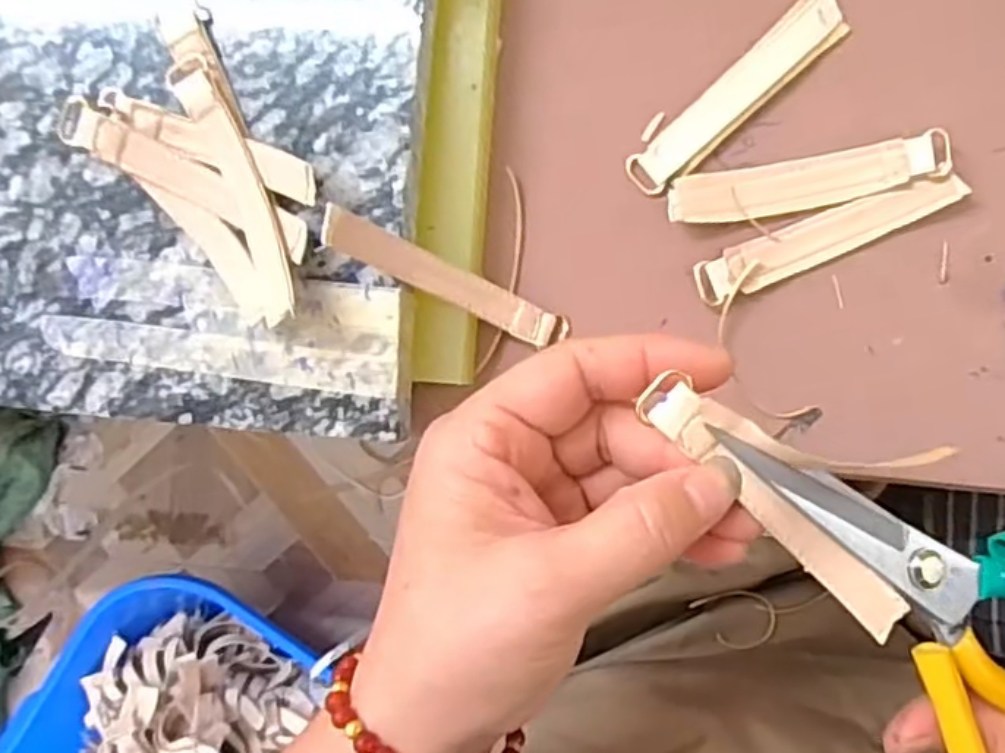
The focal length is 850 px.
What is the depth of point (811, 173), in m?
0.31
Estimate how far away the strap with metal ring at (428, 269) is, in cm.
30.6
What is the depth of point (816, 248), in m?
0.31
